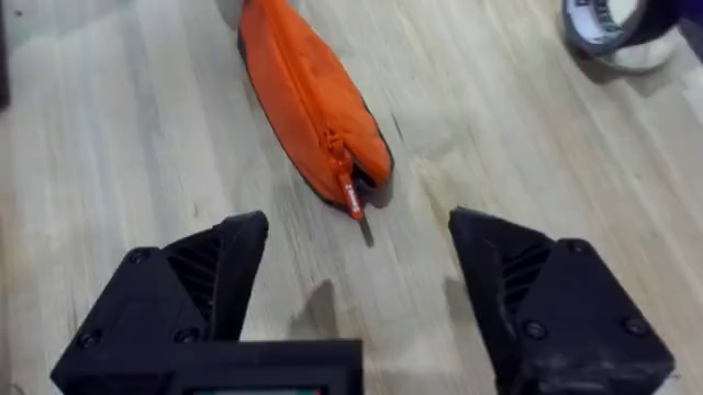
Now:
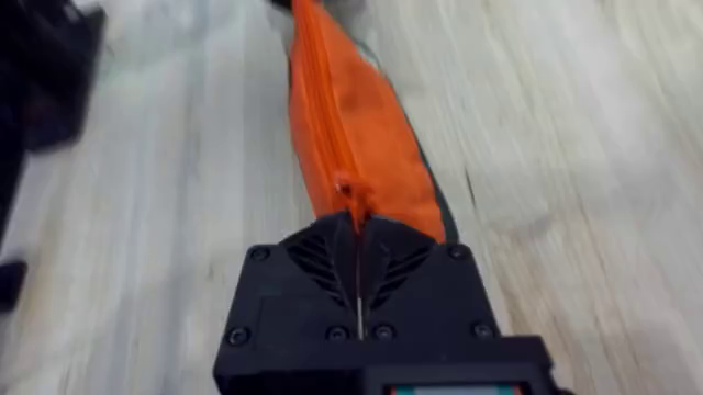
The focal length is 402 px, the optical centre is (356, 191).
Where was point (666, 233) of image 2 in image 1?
[519, 145]
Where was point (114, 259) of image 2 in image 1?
[91, 213]
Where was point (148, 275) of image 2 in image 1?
[133, 222]
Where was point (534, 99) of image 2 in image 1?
[434, 59]
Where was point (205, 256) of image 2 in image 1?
[187, 199]
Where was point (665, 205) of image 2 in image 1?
[517, 128]
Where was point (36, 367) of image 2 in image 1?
[34, 316]
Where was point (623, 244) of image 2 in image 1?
[496, 155]
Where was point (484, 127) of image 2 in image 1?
[402, 81]
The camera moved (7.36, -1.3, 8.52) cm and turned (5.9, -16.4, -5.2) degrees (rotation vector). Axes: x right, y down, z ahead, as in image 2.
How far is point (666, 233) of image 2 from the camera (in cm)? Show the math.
Match in image 1: (519, 145)
Lens distortion: small
Corrected for the turn = (519, 145) rotated by (-5.9, 16.4, 5.2) degrees = (676, 206)
Shift in y = 206 - 233 = -27 px
Pixels from centre = 206 - 191 = 15 px
Depth = (focal length * move down - pixels from centre * move ahead) / shift = (402 * (-1.3) - 15 * 8.52) / (-27) = (-522.6 - 127.8) / (-27) = -650.4 / (-27) = 24.1 cm
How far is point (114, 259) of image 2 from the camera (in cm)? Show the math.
Match in image 1: (91, 213)
Lens distortion: small
Corrected for the turn = (91, 213) rotated by (-5.9, 16.4, 5.2) degrees = (229, 233)
Shift in x = 229 - 114 = 115 px
Pixels from centre = 229 - 356 = -127 px
Depth = (focal length * move right - pixels from centre * move ahead) / shift = (402 * 7.36 - (-127) * 8.52) / 115 = (2958.72 - (-1082.04)) / 115 = 4040.76 / 115 = 35.1 cm
